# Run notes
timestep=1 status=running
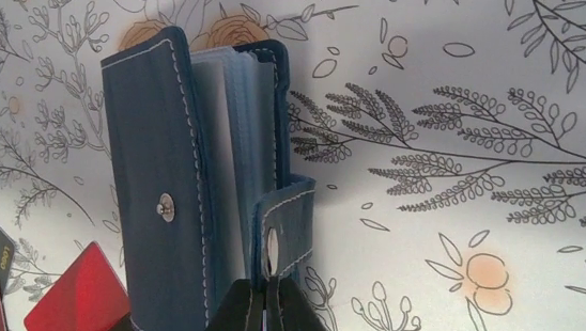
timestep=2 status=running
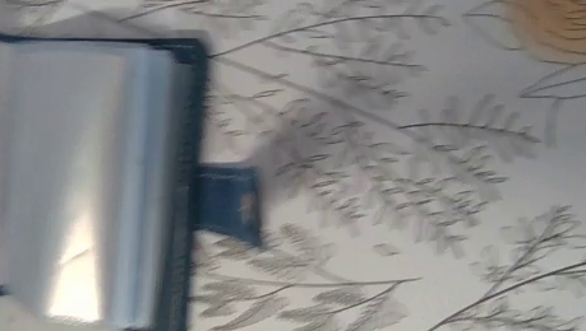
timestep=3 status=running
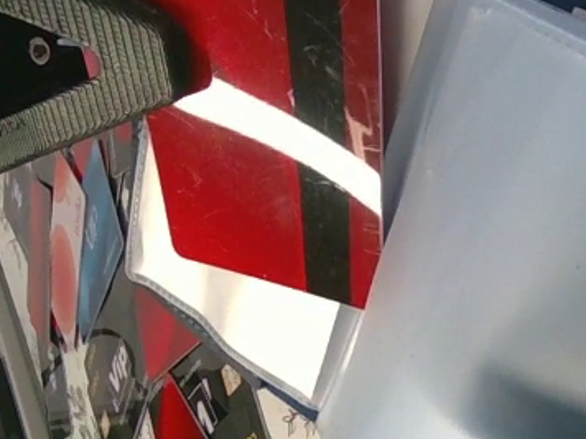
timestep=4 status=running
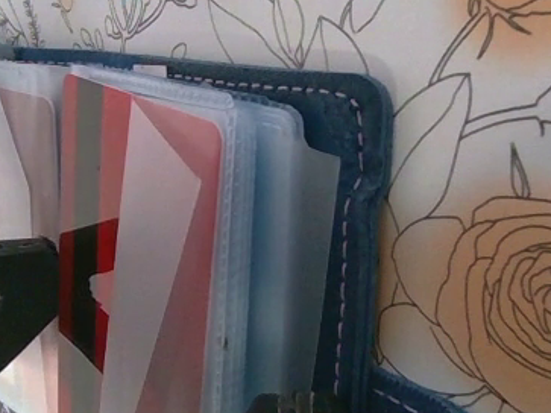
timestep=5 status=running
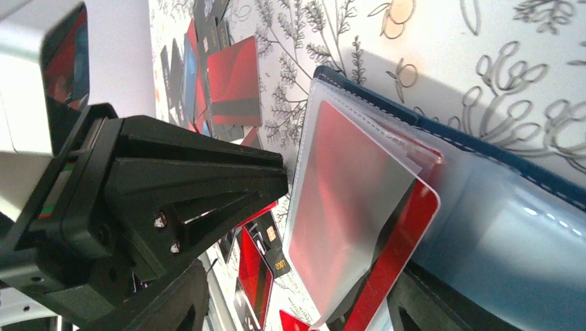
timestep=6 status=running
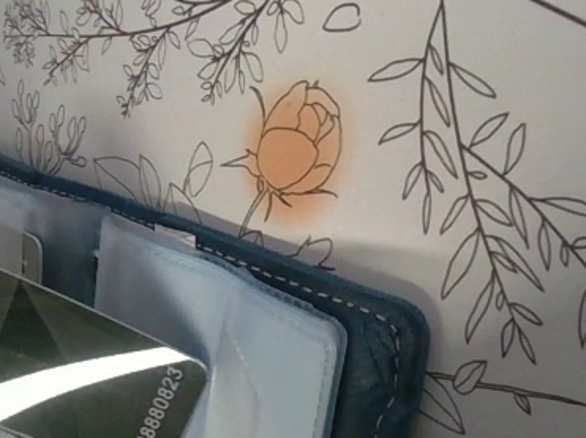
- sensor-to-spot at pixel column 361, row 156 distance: 97 millimetres
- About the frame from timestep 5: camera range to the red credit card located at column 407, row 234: 80 millimetres
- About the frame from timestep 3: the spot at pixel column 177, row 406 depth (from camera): 248 millimetres
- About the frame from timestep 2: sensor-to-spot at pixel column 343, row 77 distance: 164 millimetres
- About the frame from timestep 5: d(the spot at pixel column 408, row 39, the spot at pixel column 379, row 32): 12 millimetres
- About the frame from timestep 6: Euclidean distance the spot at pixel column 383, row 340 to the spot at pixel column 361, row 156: 26 millimetres
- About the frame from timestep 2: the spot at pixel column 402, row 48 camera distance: 159 millimetres
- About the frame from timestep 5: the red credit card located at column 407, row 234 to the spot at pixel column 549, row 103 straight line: 43 millimetres
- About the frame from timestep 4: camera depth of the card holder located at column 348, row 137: 87 millimetres
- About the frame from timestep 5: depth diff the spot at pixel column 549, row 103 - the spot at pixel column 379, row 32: -35 millimetres
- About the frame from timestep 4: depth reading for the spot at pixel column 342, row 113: 87 millimetres
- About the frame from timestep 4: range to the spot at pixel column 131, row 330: 118 millimetres
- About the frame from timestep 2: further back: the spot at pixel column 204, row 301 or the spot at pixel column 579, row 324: The spot at pixel column 204, row 301
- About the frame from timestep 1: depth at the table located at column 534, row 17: 117 millimetres
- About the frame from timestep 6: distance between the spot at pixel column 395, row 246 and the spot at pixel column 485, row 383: 22 millimetres
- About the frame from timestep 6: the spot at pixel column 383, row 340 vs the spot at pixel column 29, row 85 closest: The spot at pixel column 383, row 340
